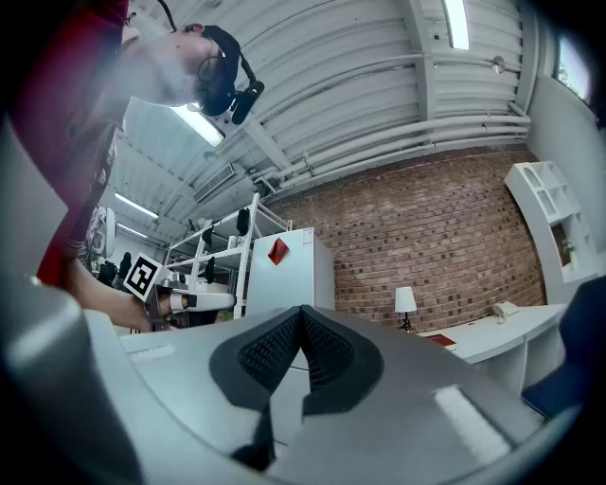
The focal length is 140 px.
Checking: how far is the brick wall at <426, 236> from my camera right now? 1.06 m, roughly.
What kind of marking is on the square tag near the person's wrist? A black-and-white fiducial marker pattern
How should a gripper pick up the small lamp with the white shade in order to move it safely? Grip its stem or base gently, not the shade
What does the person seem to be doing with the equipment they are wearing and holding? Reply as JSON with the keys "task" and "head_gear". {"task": "operating hand-held grippers, perhaps to record a demonstration", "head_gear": "a head strap with a camera-like device"}
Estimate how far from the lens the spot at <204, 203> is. Somewhere near 2.38 m.
